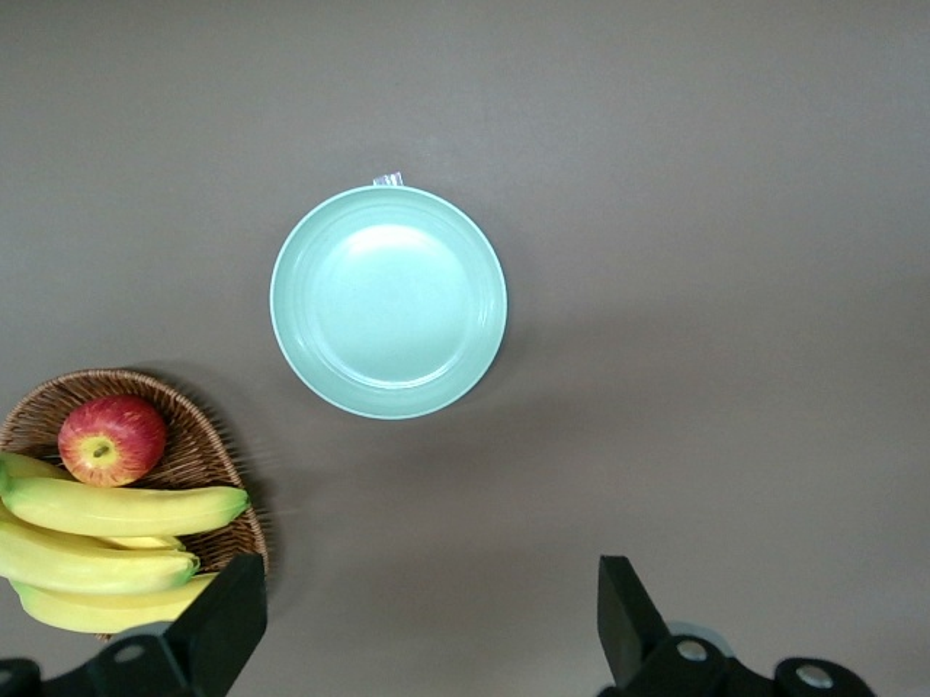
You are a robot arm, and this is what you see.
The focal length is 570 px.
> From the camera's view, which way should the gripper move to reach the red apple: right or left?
Left
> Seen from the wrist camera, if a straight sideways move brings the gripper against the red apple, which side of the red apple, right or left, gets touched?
Right
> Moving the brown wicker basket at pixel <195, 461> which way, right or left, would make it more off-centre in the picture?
Left
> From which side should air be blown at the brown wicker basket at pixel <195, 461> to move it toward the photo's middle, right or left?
Left
